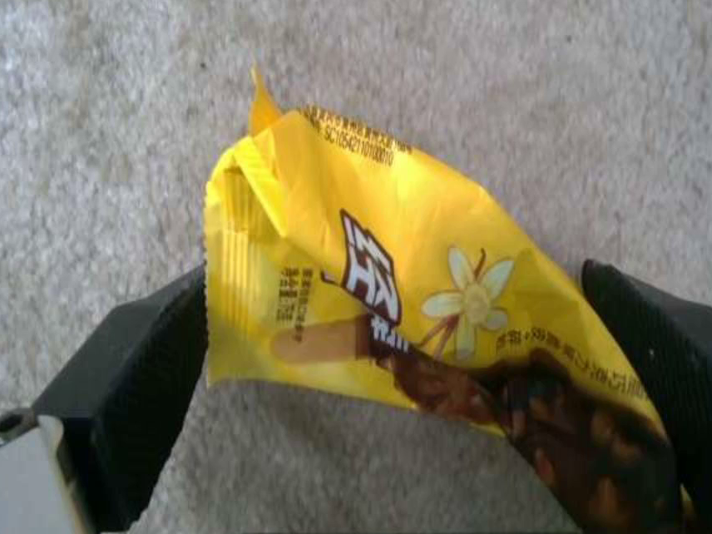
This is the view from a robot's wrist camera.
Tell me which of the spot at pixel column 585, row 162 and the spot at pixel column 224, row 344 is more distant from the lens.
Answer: the spot at pixel column 585, row 162
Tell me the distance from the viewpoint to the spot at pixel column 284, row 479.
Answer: 12.2 centimetres
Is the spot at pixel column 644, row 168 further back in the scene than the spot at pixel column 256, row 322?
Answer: yes
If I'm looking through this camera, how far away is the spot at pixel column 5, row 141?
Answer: 11.6 centimetres
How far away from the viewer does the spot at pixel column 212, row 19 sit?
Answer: 12.1 centimetres
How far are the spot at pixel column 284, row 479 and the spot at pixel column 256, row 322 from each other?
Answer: 4.6 centimetres
